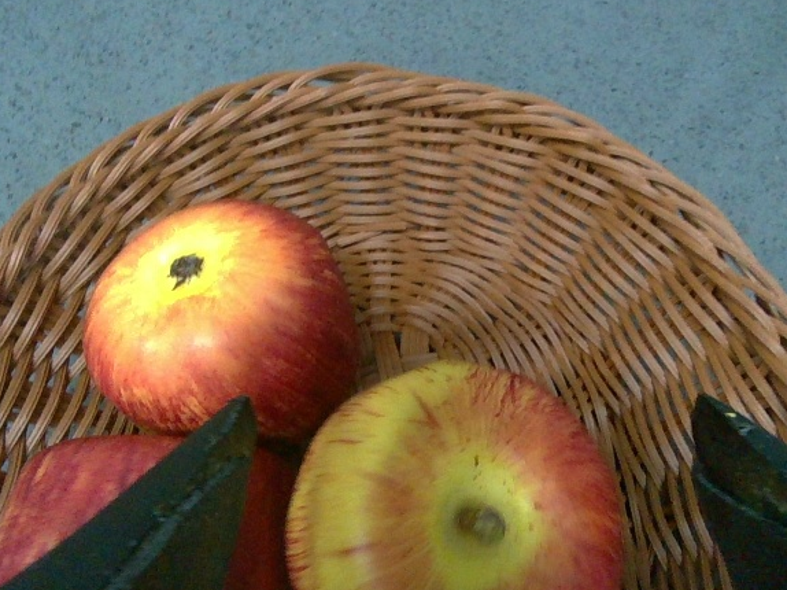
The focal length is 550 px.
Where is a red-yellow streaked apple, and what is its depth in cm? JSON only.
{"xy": [457, 502], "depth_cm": 11.2}
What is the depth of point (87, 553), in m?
0.063
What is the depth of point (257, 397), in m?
0.129
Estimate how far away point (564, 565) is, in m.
0.110
